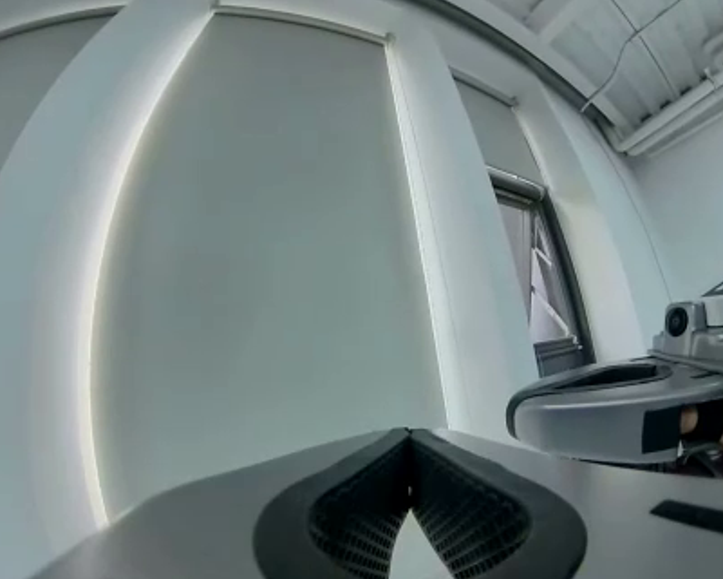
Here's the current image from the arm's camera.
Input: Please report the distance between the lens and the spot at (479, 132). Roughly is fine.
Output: Close to 1.05 metres.
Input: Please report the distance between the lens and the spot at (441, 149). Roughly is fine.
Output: Close to 0.66 metres.
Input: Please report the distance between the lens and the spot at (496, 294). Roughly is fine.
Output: Close to 0.49 metres.
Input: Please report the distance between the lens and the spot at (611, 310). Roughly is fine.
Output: Close to 0.83 metres.
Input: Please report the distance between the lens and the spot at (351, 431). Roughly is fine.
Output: Close to 0.51 metres.
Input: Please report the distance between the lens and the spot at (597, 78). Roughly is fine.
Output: Close to 1.21 metres.
